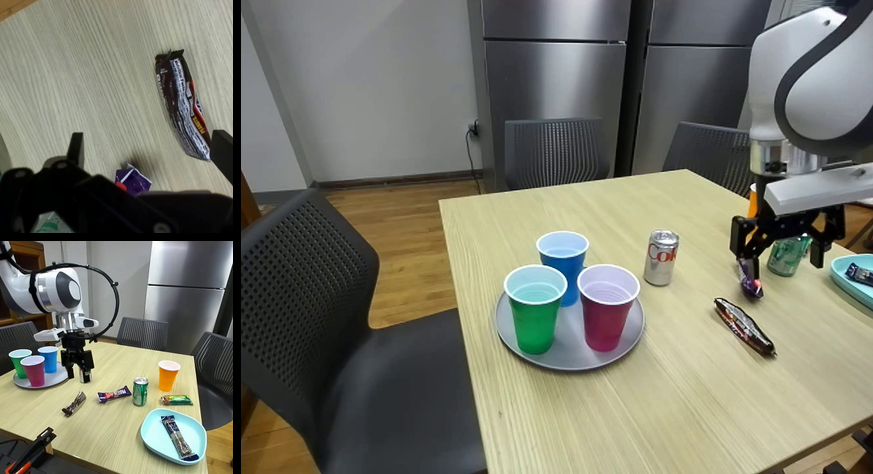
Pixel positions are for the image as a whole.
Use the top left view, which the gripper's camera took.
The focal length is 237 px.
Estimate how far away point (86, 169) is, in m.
0.326
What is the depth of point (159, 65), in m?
0.256
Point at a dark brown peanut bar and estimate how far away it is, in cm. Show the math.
Position in the image: (182, 107)
Opposite edges: (166, 53), (197, 159)
Size in pixels = sqrt((197 - 166)**2 + (159 - 53)**2) = 110 px
True size ~ 11.8 cm
Distance = focal length * true size / size in pixels = 237 * 11.8 / 110 = 25.4 cm
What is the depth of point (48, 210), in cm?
11.7
